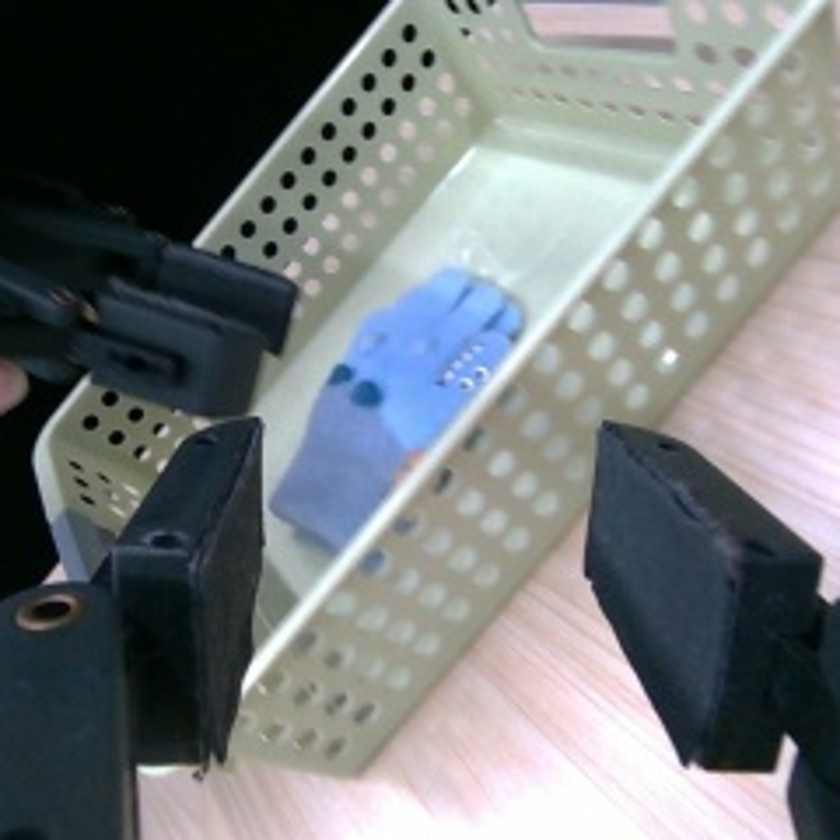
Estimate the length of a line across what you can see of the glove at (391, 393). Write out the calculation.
True size ≈ 13.4 cm
Edge pixels: (285, 521), (484, 282)
Apparent size = √((484 − 285)² + (521 − 282)²) = 311 px
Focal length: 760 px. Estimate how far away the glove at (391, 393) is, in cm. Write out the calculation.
Distance = focal length × true size ÷ apparent size = 760 × 13.4 ÷ 311 = 32.7 cm
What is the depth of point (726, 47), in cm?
24.8
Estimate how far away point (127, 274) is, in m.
0.223
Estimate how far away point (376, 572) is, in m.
0.215
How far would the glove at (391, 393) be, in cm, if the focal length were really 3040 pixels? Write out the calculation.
Distance = focal length × true size ÷ apparent size = 3040 × 13.4 ÷ 311 = 131.0 cm
